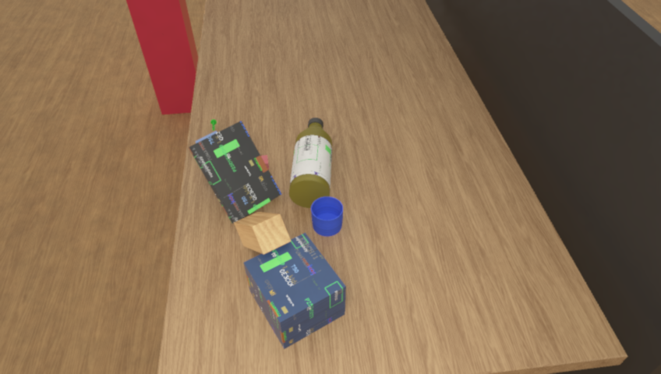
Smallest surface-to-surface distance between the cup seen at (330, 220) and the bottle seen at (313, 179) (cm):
1
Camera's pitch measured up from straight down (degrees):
44
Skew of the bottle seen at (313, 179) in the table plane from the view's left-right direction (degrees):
88
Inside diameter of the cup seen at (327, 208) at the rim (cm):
5
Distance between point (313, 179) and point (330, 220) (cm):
7
